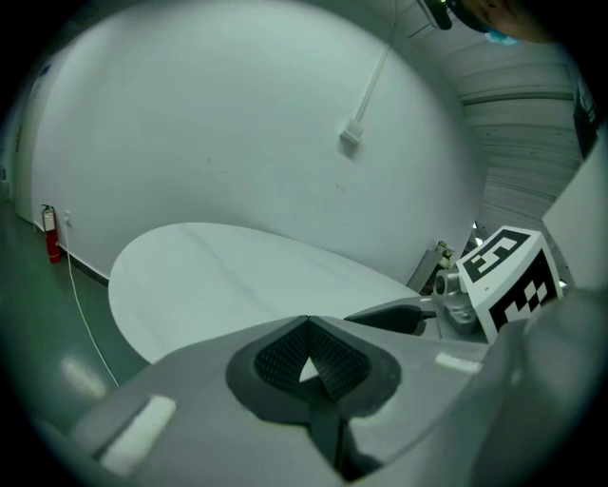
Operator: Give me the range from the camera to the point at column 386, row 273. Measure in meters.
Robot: It's 0.93 m away.
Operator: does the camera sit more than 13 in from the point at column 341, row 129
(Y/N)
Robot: Y
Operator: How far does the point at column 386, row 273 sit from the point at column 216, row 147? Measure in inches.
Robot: Straight line: 48 in.
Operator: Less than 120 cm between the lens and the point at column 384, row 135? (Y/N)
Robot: Y
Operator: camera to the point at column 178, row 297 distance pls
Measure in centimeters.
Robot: It's 16 cm away.
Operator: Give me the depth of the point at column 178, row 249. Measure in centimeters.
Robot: The point at column 178, row 249 sits about 25 cm away.
